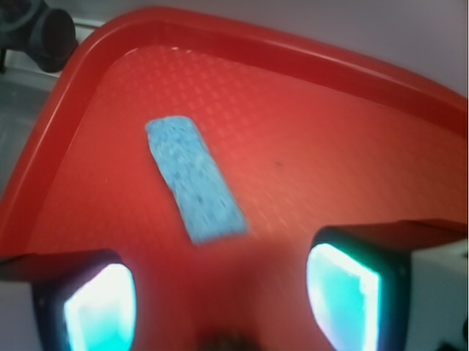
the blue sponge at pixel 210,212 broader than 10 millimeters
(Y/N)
Y
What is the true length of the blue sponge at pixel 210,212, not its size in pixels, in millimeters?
65 millimeters
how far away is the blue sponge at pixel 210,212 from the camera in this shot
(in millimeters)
112 millimeters
